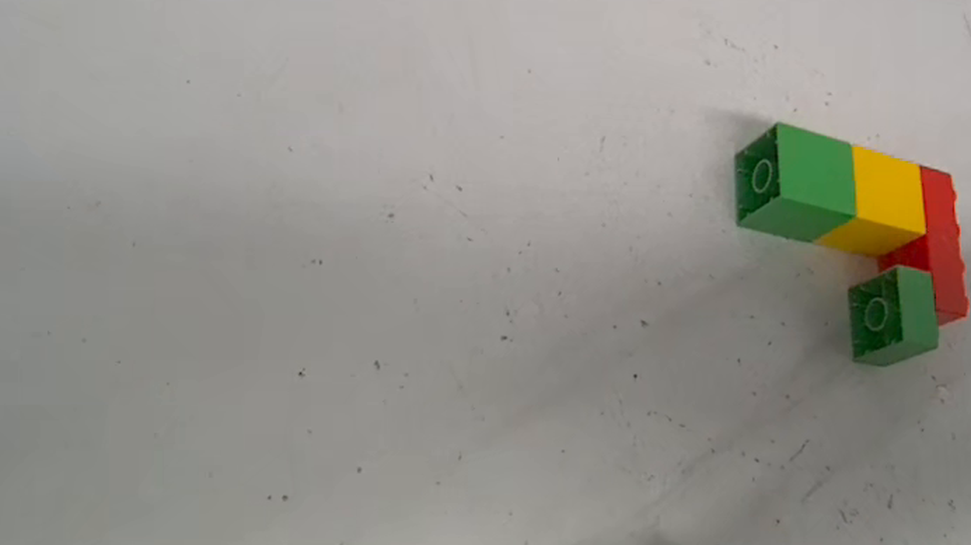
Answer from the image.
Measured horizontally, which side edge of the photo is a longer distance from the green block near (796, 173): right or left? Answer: left
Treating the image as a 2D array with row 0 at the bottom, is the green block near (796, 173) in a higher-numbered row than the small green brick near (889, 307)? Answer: yes
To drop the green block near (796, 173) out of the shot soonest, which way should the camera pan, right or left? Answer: left
